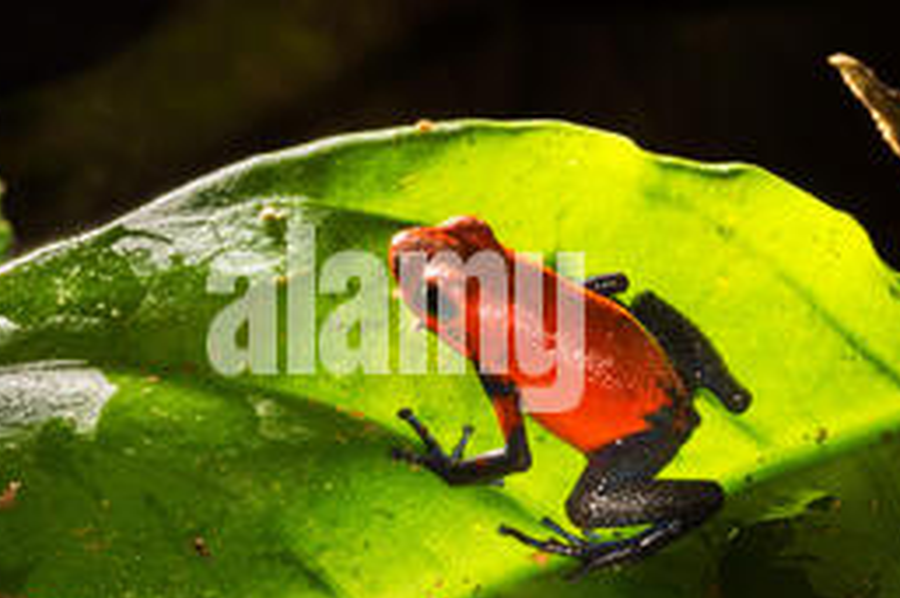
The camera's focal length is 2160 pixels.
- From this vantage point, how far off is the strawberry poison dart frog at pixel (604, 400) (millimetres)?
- 111 mm
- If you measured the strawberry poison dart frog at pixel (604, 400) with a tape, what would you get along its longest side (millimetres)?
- 21 mm
